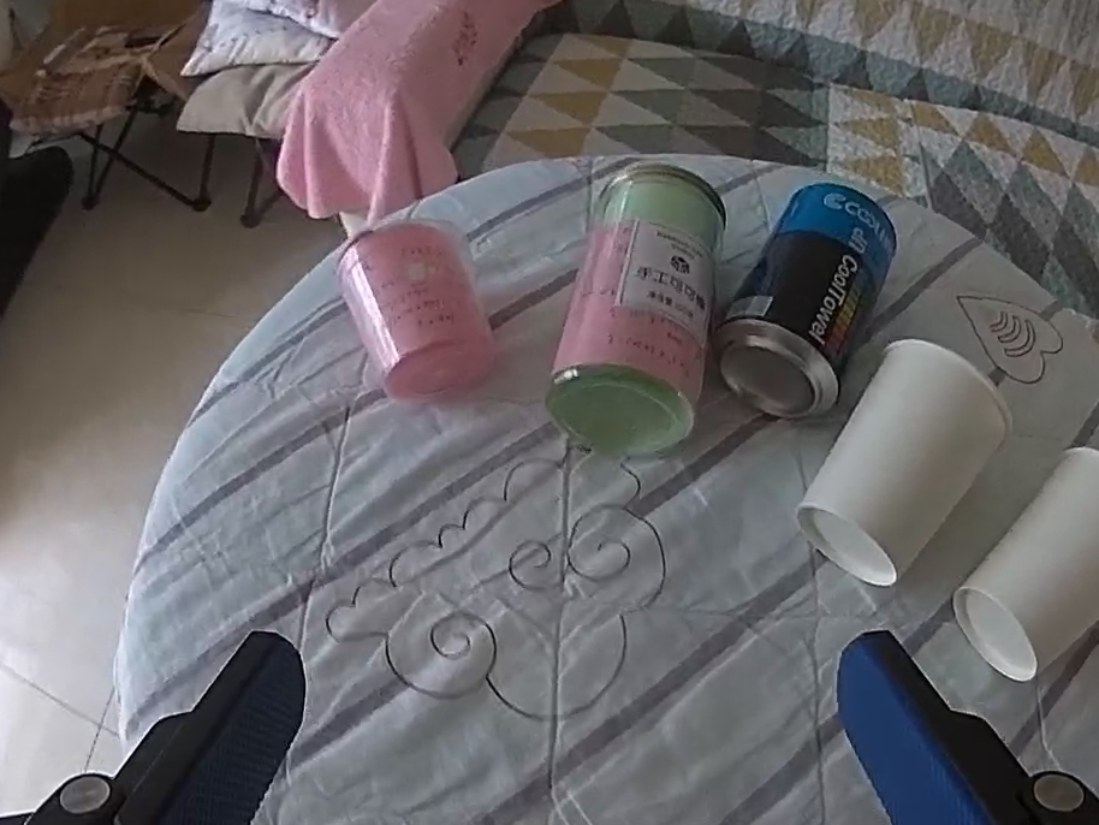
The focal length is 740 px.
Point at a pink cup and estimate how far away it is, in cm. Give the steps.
Pixel: (417, 309)
Opposite edges: (390, 223), (443, 396)
Apparent span = √((443 - 390)² + (396 - 223)²) = 181 px
Real span ≈ 8.6 cm
Depth = focal length · real span / apparent span = 740 · 8.6 / 181 = 35.2 cm
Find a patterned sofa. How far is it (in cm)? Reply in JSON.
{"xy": [944, 42], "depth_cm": 101.6}
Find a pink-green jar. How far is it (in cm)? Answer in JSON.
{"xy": [643, 313], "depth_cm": 30.9}
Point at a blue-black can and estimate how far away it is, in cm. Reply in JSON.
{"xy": [806, 301], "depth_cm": 31.6}
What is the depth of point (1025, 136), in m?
1.04
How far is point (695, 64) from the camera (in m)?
1.13
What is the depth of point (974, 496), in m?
0.33
